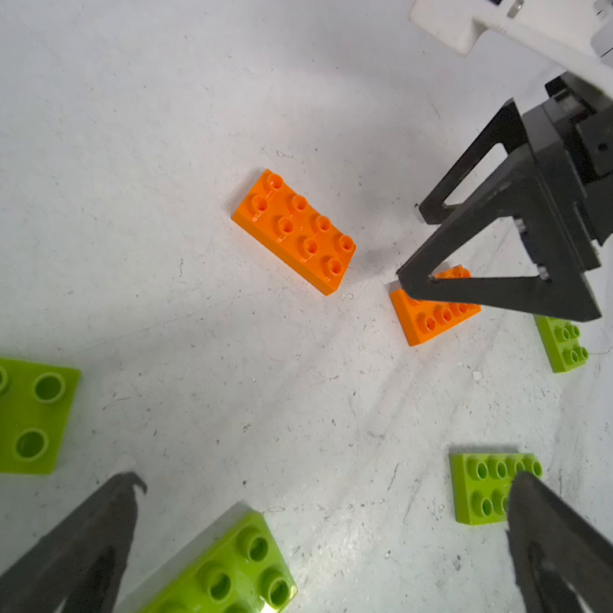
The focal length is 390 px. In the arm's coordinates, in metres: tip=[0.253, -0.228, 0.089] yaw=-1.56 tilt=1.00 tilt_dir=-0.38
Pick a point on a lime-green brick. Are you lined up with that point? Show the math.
Lime-green brick: pixel (231, 568)
Where the gripper would land, going straight down: (206, 473)
Offset right in the image ≈ 0.009 m
Offset up in the image ≈ -0.028 m
Image right, in the arm's axes = (cos(yaw), sin(yaw)) = (cos(-1.56), sin(-1.56)) = (0.011, -1.000)
Image up, in the arm's axes = (-sin(yaw), cos(yaw)) = (1.000, 0.011)
Move = offset right * image right + offset up * image up = 0.009 * (0.011, -1.000) + (-0.028) * (1.000, 0.011) = (-0.028, -0.009) m
Goal = tip + move = (0.253, -0.228) + (-0.028, -0.009) = (0.225, -0.237) m
Length of the move = sqrt((-0.028)^2 + (-0.009)^2) = 0.029 m
Lined up (within 0.02 m)? 0.029 >= 0.02, so no
